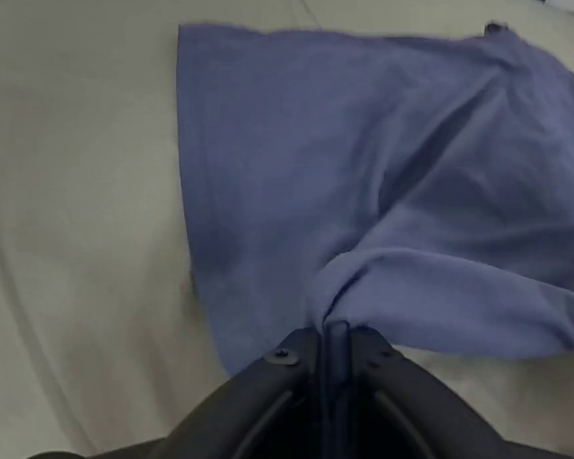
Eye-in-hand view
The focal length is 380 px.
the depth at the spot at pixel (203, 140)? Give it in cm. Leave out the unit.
28.7
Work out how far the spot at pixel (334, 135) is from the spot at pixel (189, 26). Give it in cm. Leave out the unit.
20.8
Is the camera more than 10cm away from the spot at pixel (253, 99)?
Yes
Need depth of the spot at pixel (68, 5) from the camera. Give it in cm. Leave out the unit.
36.8
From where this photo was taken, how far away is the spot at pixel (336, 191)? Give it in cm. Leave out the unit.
28.2
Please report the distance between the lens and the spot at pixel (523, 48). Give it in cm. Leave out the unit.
43.9
